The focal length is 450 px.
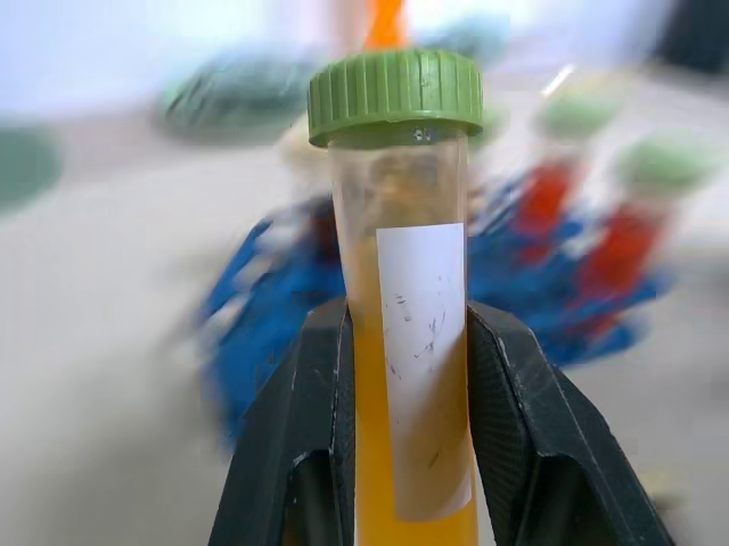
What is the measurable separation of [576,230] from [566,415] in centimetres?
21.9

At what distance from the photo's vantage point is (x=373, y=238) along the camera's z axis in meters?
0.081

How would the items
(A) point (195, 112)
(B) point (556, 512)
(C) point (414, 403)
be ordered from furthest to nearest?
(A) point (195, 112) → (C) point (414, 403) → (B) point (556, 512)

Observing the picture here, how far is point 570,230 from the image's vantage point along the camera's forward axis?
257 millimetres

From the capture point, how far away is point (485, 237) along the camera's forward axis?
9.91 inches

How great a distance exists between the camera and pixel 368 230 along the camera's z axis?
0.081 m

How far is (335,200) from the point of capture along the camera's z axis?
0.287 feet

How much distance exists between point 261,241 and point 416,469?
0.575 feet

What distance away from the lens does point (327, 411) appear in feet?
0.206

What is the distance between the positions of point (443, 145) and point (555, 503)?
0.058 m

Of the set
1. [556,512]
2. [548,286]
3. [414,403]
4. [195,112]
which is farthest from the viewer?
[195,112]

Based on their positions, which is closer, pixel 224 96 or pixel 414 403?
pixel 414 403

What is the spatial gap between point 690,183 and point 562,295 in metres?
0.072

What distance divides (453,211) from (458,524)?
0.210ft

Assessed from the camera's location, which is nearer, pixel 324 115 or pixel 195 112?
pixel 324 115

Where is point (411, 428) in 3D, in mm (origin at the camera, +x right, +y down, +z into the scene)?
(8, 29, 85)

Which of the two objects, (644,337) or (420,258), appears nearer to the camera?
(420,258)

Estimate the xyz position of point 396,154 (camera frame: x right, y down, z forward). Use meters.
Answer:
(0.005, -0.021, 0.078)

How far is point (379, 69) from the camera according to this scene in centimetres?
7.2

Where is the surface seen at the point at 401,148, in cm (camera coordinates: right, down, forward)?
(0.6, -2.1, 7.7)

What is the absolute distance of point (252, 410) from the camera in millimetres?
67

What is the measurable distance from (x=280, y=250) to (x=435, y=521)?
0.167 m

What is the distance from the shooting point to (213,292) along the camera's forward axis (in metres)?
0.220
